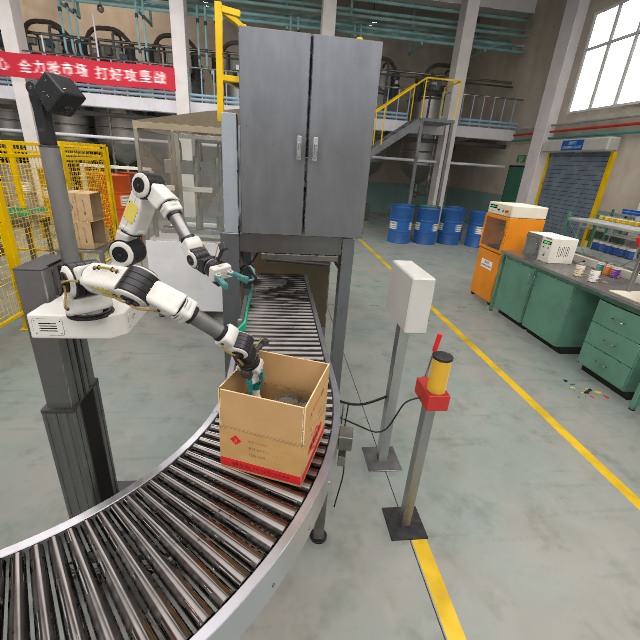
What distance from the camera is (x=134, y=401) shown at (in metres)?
2.89

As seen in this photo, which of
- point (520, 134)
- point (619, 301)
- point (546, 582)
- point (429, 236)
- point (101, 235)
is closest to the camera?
point (546, 582)

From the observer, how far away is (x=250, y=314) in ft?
7.99

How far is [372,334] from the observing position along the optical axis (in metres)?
4.33

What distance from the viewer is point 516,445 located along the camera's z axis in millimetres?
2711

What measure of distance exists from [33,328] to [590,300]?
465.4cm

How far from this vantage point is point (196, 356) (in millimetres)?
3592

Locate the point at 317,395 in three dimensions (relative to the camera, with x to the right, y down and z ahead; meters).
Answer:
(-0.008, 0.238, 1.188)

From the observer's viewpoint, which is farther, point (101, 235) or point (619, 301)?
point (101, 235)

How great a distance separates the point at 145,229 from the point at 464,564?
2.12 m

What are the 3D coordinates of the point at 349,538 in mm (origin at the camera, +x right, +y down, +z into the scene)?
(153, 1133, 1952)

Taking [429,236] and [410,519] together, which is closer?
[410,519]

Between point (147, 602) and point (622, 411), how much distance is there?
379.0 cm

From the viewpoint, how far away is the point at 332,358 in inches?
108.81

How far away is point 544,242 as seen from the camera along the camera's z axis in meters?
4.43

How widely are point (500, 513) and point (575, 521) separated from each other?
16.57 inches

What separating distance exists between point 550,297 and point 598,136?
22.561ft

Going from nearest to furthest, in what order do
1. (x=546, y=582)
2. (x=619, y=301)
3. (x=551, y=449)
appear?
(x=546, y=582)
(x=551, y=449)
(x=619, y=301)

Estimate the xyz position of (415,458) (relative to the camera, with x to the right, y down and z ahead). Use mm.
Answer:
(469, 680, 1847)

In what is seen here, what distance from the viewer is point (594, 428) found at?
9.708 feet

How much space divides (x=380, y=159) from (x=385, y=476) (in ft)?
38.19

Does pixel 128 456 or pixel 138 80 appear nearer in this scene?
pixel 128 456

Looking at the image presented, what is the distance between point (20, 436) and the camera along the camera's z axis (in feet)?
8.10
